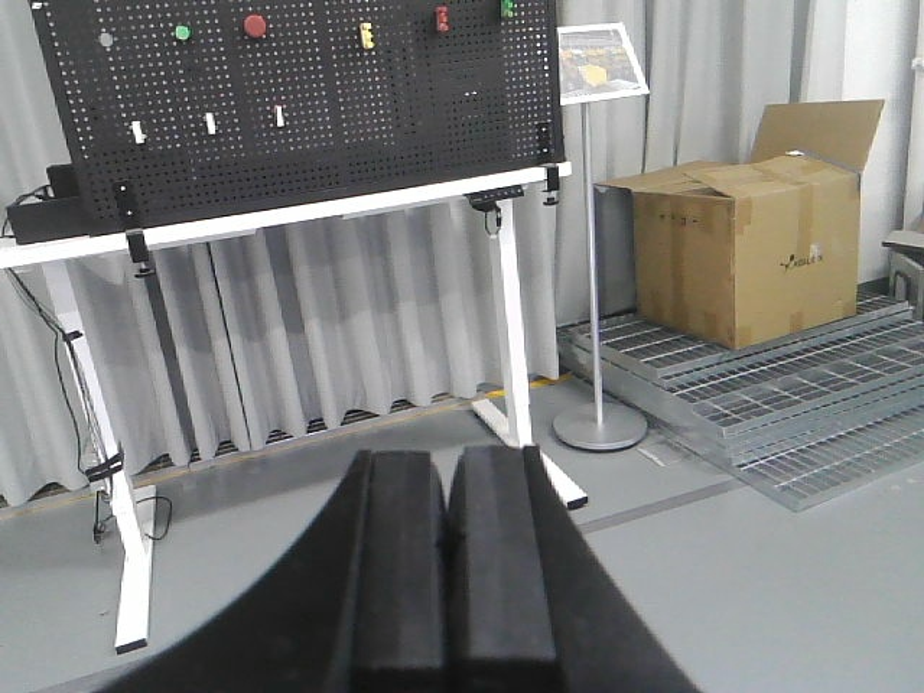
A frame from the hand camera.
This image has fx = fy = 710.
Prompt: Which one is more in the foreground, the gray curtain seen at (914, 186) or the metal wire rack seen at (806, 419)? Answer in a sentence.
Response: In the depth comparison of the gray curtain seen at (914, 186) and the metal wire rack seen at (806, 419), the closer one is the metal wire rack.

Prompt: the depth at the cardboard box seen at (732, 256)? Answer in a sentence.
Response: The distance between the lens and the cardboard box seen at (732, 256) is 1.991 m.

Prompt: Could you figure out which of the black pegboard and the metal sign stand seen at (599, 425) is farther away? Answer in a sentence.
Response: Of the black pegboard and the metal sign stand seen at (599, 425), the camera is farther from the metal sign stand.

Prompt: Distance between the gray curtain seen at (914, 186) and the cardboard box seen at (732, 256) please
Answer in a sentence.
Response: Between the gray curtain seen at (914, 186) and the cardboard box seen at (732, 256), the distance is 1.271 m.

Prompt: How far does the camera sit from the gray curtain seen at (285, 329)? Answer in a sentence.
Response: The estimated depth of the gray curtain seen at (285, 329) from the camera is 2.155 m.

